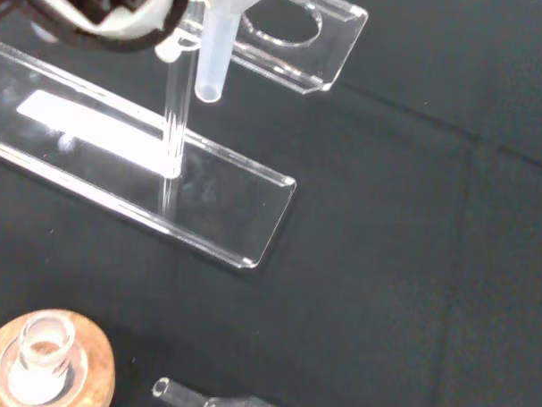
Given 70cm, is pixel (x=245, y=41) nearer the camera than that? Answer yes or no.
yes
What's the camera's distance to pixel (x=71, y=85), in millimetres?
approx. 490mm
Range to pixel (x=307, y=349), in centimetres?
approx. 40.1cm
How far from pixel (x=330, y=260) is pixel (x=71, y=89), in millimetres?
approx. 271mm
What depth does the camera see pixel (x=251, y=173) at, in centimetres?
approx. 47.9cm
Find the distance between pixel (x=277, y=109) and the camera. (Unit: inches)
approx. 20.9in
